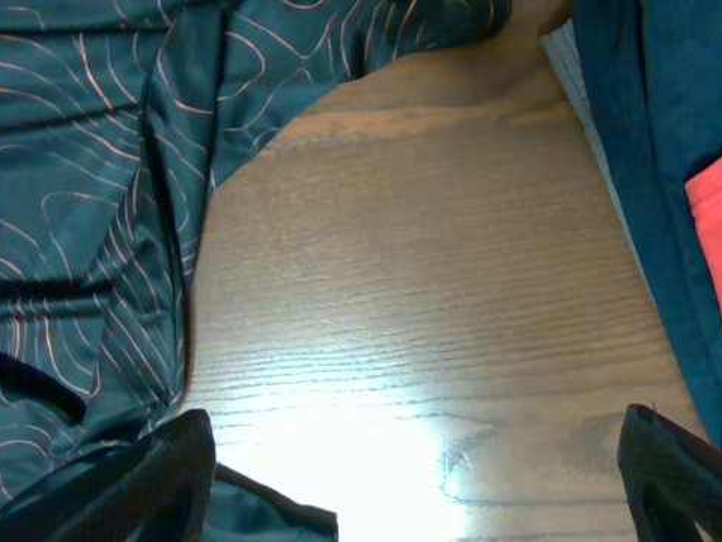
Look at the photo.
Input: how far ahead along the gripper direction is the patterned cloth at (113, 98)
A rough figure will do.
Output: Estimated 23 centimeters.
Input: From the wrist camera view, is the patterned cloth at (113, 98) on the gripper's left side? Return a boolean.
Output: true
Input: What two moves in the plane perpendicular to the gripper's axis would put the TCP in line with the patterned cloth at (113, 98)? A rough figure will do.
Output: It's 18 centimeters left and 4 centimeters up.
